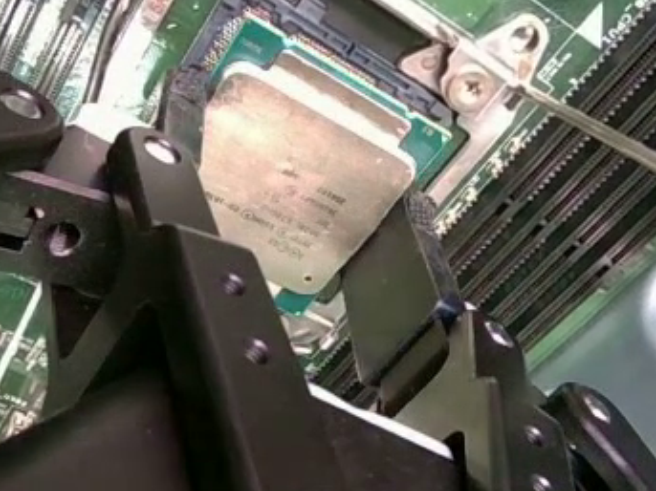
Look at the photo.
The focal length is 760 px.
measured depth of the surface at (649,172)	0.17 meters.
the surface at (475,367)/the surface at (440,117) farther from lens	The surface at (440,117).
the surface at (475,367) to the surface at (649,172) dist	0.08 meters.
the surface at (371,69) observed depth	0.15 meters.
